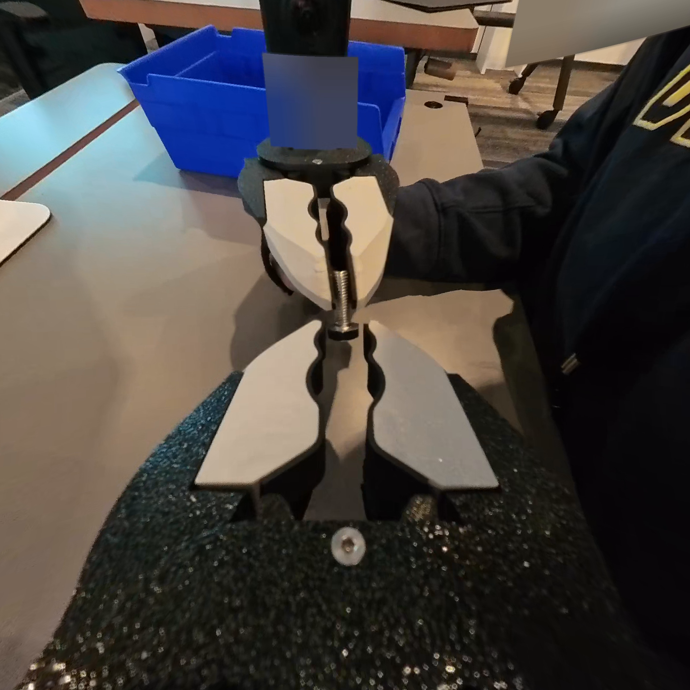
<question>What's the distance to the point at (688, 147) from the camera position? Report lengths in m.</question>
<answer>Looks like 0.139 m.</answer>
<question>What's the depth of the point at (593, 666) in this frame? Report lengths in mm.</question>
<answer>38 mm.</answer>
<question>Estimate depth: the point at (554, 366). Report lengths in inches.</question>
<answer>About 9.0 in from the camera.</answer>
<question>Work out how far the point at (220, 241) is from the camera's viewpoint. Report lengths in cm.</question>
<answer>32.1 cm or so.</answer>
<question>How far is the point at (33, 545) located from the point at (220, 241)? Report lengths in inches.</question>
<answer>It's about 11.0 in.</answer>
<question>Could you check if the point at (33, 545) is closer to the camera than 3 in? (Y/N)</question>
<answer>N</answer>
